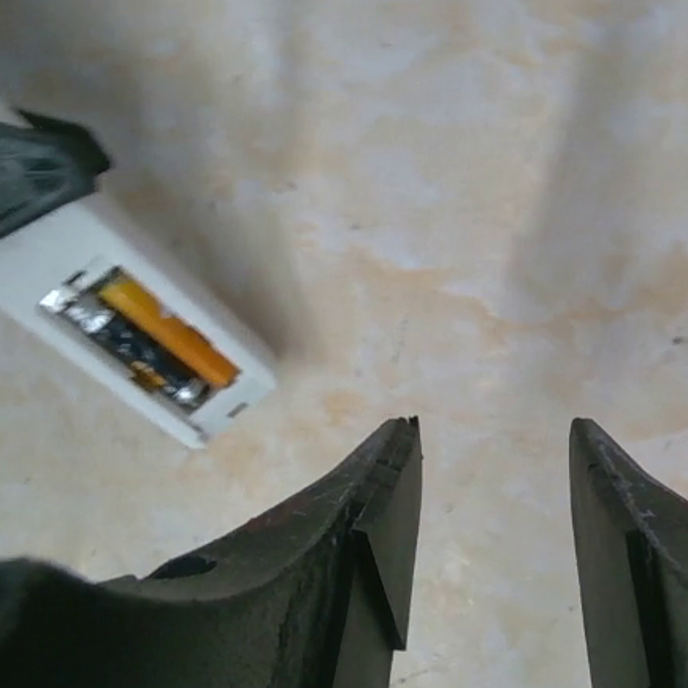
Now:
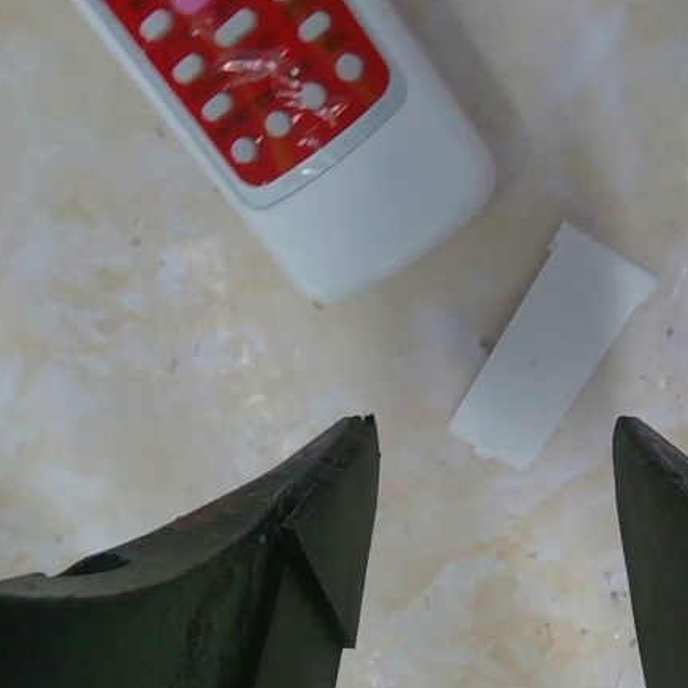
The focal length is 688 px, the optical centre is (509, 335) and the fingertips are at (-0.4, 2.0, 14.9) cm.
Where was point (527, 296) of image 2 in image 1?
out of view
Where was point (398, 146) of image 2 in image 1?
out of view
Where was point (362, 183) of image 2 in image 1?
out of view
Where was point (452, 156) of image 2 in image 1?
out of view
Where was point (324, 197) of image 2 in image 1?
out of view
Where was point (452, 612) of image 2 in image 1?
[683, 462]
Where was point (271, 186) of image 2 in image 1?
out of view
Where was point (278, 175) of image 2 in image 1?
out of view
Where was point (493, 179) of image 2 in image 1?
out of view
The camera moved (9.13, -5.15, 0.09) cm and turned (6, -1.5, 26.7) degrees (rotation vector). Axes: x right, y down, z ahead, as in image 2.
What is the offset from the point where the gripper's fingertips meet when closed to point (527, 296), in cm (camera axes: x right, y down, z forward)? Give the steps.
Same point in image 1: out of view, so can't triangulate
Depth by eye ≈ 16.8 cm
Right of the camera = (x - centre x) · depth / focal length = (527 - 509) · 16.8 / 688 = 0.4 cm
Down from the camera = (y - centre y) · depth / focal length = (296 - 335) · 16.8 / 688 = -1.0 cm
Offset = (right, down, depth) - fingertips = (0.4, -1.0, 16.8) - (-0.4, 2.0, 14.9) = (0.8, -3.0, 1.9) cm
If I closed now, would that point be between the fingertips? no
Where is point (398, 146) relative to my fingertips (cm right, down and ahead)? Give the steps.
Same point in image 1: out of view, so can't triangulate
Depth by eye ≈ 14.3 cm
Right of the camera = (x - centre x) · depth / focal length = (398 - 509) · 14.3 / 688 = -2.3 cm
Down from the camera = (y - centre y) · depth / focal length = (146 - 335) · 14.3 / 688 = -3.9 cm
Offset = (right, down, depth) - fingertips = (-2.3, -3.9, 14.3) - (-0.4, 2.0, 14.9) = (-1.9, -5.9, -0.6) cm
If I closed now, would that point be between the fingertips? no
